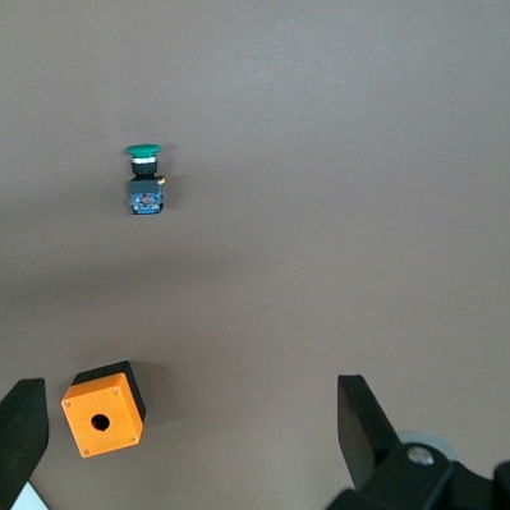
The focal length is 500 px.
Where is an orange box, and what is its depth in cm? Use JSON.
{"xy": [104, 408], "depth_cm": 57.6}
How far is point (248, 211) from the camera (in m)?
0.60
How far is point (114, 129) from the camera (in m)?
0.58
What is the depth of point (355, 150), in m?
0.58
